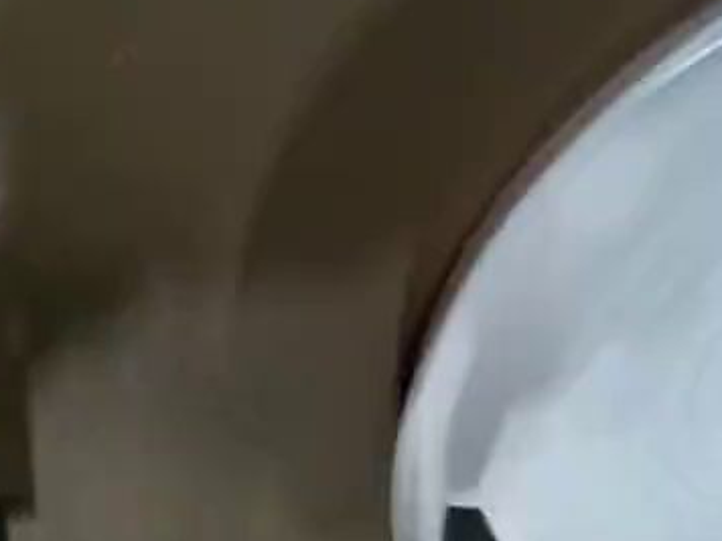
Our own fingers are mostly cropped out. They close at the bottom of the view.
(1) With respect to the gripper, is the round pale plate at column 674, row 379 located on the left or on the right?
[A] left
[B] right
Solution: [B] right
